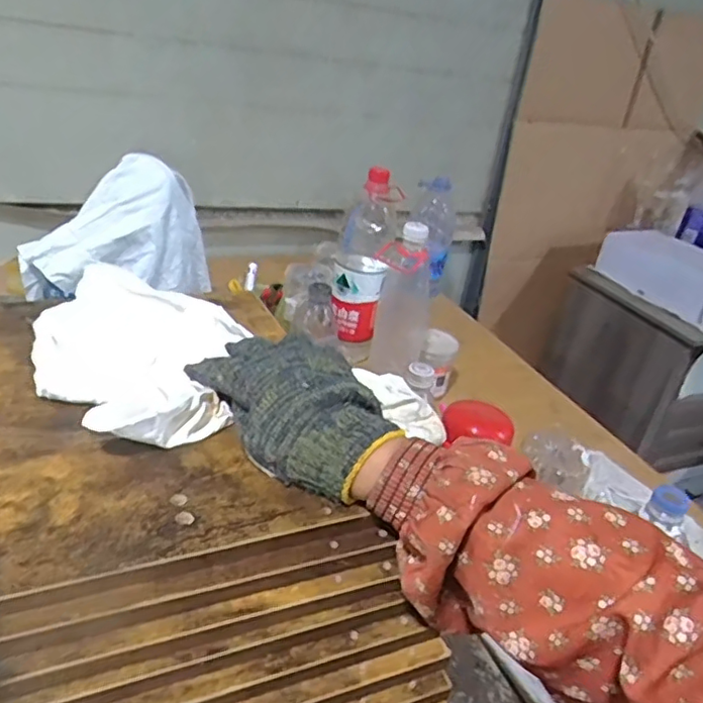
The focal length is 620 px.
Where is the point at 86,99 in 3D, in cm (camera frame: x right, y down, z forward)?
(-47.6, -45.2, 111.3)

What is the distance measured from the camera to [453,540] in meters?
0.310

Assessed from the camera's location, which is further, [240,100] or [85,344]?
[240,100]

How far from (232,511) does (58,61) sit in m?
1.027

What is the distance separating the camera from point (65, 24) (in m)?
1.043

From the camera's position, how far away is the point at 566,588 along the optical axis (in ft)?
1.000

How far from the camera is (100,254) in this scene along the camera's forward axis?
71.9 cm

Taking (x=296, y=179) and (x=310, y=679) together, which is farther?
(x=296, y=179)

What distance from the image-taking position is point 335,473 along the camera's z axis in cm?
35.5

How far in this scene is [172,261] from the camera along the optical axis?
2.498 feet

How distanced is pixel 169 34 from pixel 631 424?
4.099ft

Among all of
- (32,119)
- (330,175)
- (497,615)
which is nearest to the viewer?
(497,615)

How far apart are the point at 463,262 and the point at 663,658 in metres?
1.349

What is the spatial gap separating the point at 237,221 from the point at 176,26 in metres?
0.407

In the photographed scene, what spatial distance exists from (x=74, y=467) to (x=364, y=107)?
1.124m

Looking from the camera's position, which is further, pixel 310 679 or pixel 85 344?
pixel 85 344

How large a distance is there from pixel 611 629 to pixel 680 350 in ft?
3.425

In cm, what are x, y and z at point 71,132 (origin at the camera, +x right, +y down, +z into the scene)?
(-51.3, -40.0, 113.5)

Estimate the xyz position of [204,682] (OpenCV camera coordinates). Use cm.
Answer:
(-7.4, 16.8, 31.4)

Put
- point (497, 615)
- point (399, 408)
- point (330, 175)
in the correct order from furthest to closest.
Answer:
point (330, 175) → point (399, 408) → point (497, 615)

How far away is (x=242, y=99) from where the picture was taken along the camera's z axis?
3.936ft

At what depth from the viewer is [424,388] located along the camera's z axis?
70.1cm

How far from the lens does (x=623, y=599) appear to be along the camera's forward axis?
0.931ft
